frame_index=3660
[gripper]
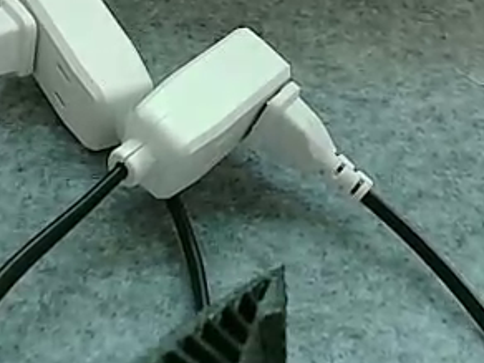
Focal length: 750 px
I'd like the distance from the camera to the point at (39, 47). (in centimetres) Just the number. 22.7
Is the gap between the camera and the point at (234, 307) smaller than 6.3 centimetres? No.
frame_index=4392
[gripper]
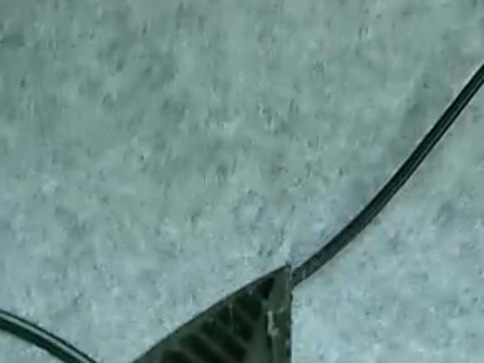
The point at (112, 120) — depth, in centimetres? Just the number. 22.5
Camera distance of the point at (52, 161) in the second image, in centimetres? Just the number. 22.7
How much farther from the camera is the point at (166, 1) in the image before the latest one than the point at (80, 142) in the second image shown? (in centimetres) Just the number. 6.3
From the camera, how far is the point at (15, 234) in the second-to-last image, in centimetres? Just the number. 20.5
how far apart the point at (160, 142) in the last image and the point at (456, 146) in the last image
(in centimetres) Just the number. 8.6
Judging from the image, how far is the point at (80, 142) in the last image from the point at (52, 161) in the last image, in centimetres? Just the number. 1.0
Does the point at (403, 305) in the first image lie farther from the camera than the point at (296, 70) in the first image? No.
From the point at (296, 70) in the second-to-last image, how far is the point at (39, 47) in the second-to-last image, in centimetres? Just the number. 9.1
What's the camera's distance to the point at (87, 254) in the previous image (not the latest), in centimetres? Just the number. 20.4
